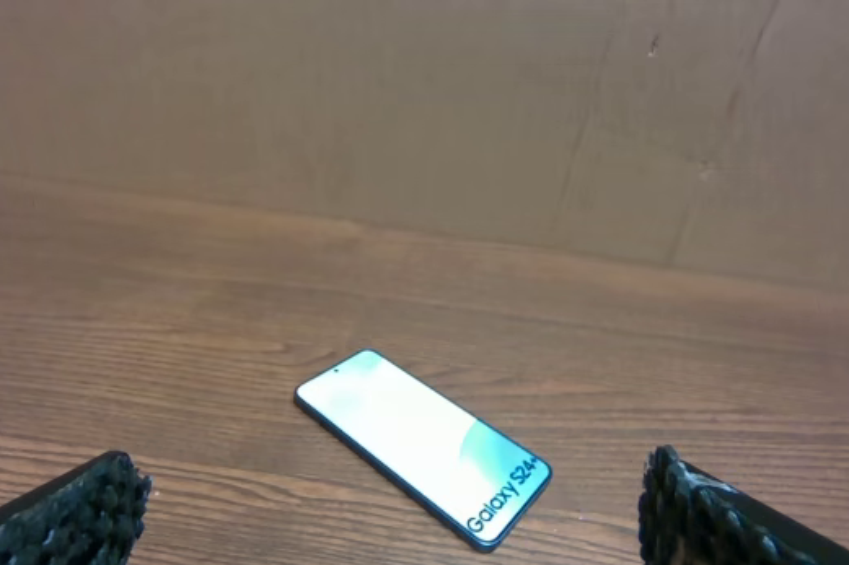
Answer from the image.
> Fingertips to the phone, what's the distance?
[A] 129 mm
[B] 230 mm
B
